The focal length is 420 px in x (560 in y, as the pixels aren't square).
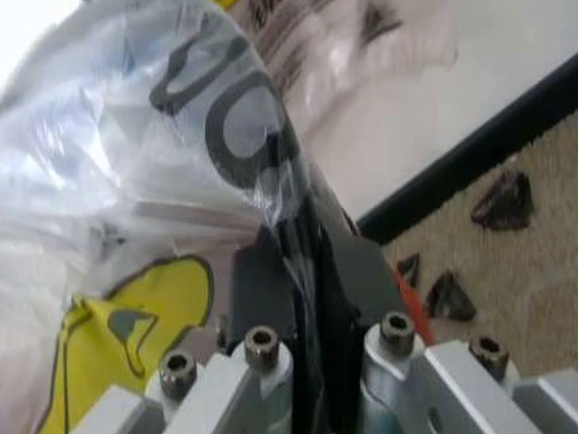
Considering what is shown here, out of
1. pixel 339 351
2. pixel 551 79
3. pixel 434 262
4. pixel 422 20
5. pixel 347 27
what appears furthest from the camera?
pixel 434 262

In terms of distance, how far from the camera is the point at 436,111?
0.495 metres

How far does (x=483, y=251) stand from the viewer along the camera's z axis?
500mm

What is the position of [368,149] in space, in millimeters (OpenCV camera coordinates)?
(95, -61, 519)

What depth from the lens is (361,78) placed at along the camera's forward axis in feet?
1.435

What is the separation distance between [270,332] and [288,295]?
0.54 inches

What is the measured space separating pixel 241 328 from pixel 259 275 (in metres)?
0.015

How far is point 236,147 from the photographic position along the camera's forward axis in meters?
0.127

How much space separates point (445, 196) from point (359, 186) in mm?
110

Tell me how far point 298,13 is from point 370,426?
0.371 metres

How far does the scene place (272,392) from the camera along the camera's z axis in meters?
0.082

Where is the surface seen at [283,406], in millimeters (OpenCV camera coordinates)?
(-1, 29, 85)

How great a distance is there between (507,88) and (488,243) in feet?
0.425

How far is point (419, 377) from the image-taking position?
0.082 m

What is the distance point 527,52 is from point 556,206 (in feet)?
0.408

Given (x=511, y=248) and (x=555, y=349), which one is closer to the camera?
(x=555, y=349)

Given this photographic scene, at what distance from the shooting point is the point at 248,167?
0.407 ft

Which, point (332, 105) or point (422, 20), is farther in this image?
point (332, 105)

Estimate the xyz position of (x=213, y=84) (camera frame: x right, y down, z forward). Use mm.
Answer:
(-25, -32, 136)

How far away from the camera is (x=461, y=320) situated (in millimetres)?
478

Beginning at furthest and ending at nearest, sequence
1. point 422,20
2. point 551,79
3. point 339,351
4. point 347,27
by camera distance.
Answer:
1. point 551,79
2. point 347,27
3. point 422,20
4. point 339,351

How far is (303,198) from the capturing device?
0.117 m

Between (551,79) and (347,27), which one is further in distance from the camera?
(551,79)
